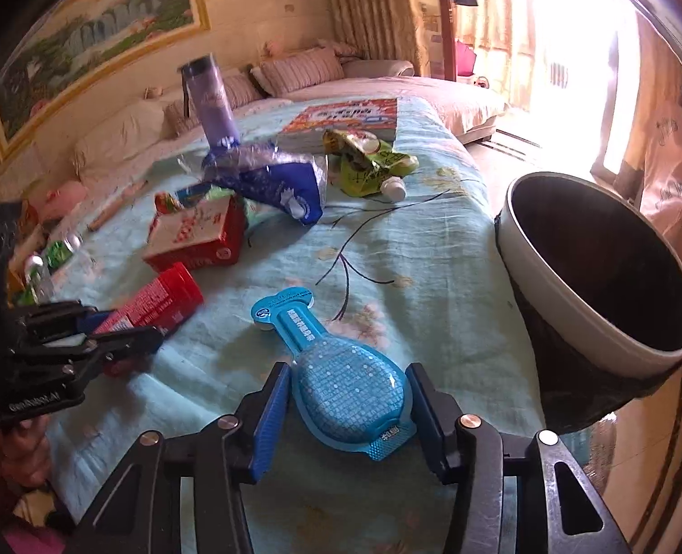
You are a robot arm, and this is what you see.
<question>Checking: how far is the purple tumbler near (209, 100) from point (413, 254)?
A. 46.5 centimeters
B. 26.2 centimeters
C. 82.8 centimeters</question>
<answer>A. 46.5 centimeters</answer>
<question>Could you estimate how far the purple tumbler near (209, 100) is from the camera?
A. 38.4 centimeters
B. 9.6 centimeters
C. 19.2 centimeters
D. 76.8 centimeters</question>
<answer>A. 38.4 centimeters</answer>
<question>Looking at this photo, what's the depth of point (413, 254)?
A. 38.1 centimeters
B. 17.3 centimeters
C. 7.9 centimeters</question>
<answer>B. 17.3 centimeters</answer>
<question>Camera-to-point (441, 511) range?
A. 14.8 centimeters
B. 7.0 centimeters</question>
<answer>B. 7.0 centimeters</answer>
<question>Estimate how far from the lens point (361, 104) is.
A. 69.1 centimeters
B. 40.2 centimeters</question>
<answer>B. 40.2 centimeters</answer>
